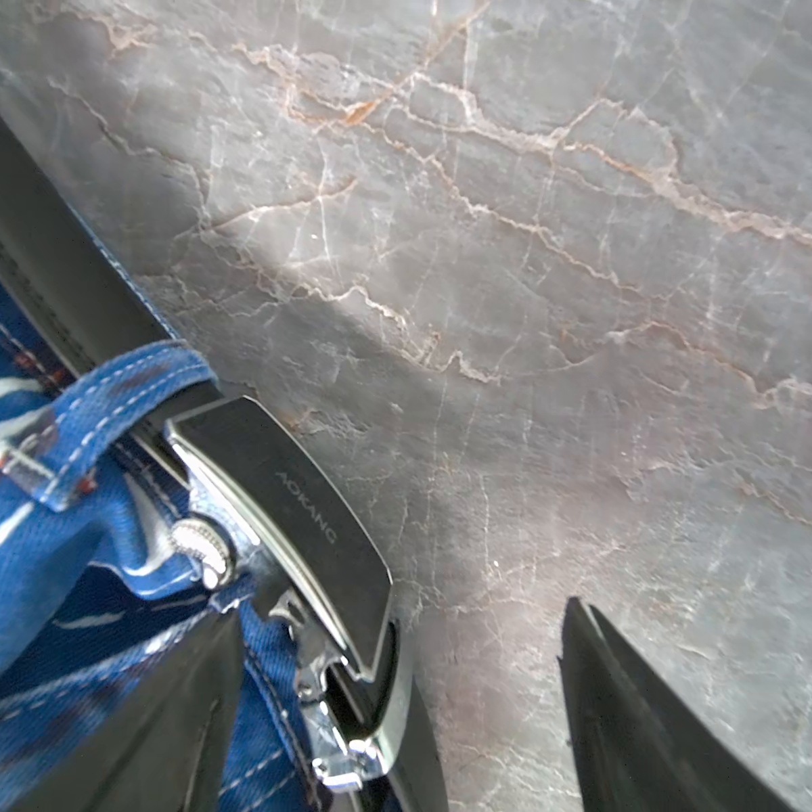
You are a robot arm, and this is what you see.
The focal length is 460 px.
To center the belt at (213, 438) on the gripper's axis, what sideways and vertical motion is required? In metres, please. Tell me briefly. Move 0.037 m to the left and 0.040 m up.
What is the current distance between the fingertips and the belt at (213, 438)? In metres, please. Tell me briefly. 0.057 m.
